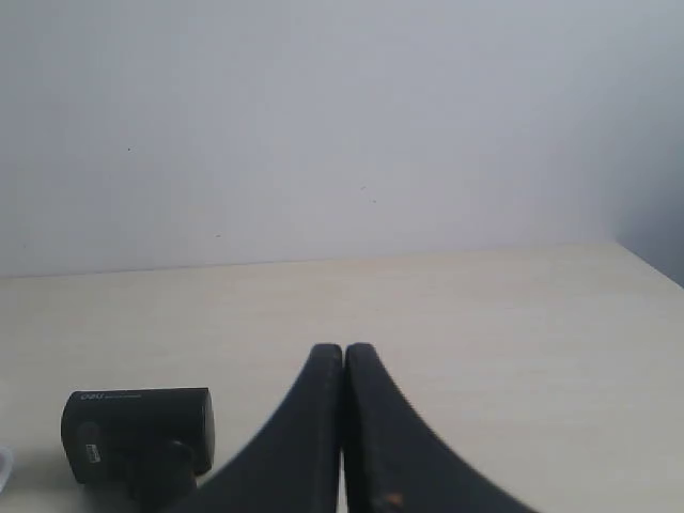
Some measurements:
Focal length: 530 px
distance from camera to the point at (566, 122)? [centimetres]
65.4 cm

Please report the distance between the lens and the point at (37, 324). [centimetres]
61.2 cm

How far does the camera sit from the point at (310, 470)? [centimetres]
6.9 cm

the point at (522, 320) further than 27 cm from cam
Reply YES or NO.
YES

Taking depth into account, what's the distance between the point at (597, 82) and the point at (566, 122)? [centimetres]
5.5 cm

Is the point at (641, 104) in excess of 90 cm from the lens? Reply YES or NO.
NO

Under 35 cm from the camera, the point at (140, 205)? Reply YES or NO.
NO

